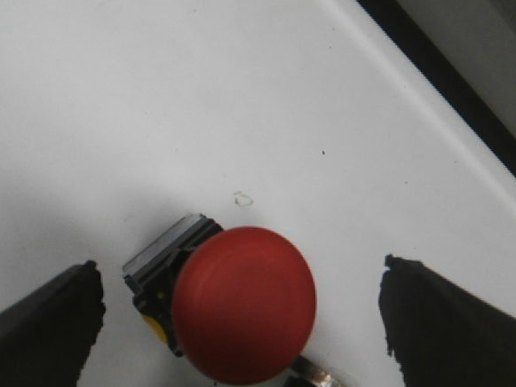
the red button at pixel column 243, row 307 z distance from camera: 4.3 inches.
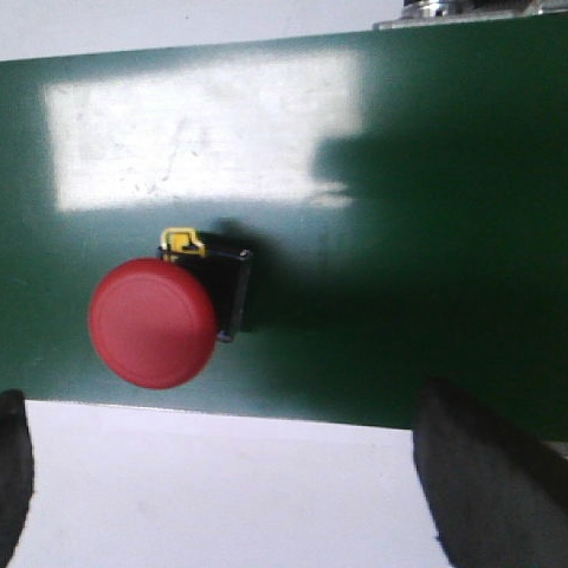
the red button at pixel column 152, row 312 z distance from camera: 6.6 inches.
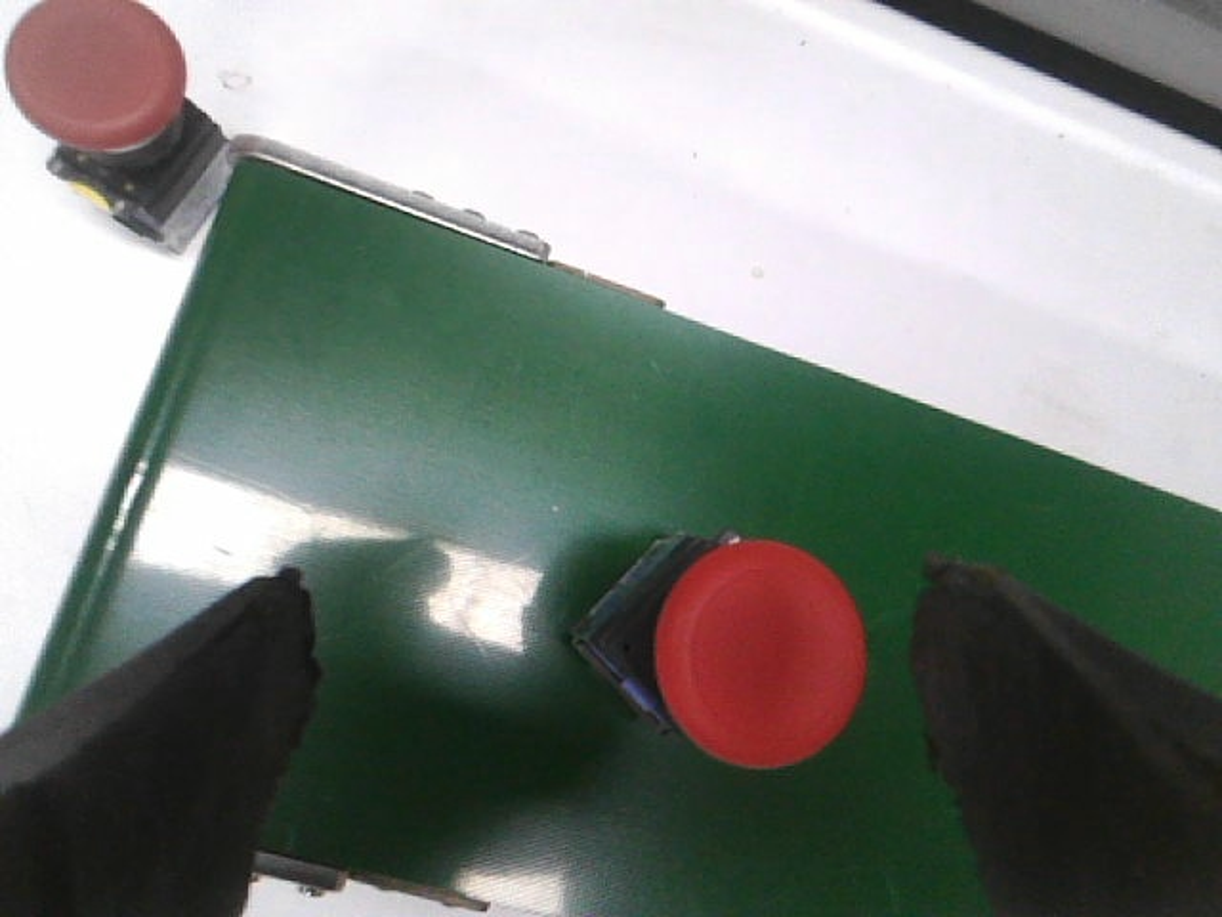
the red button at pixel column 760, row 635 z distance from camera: 6.1 inches.
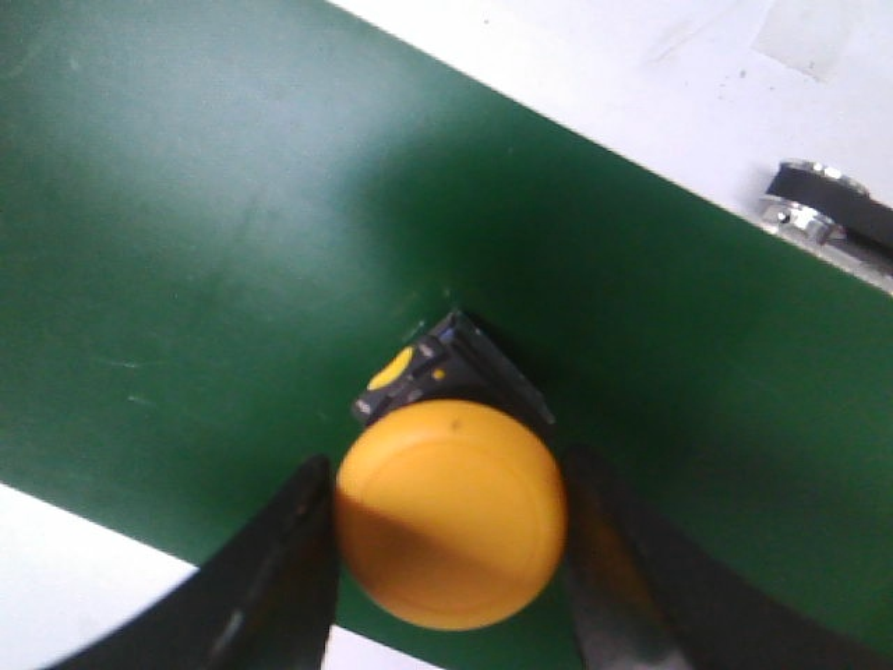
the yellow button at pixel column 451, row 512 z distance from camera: 3.8 inches.
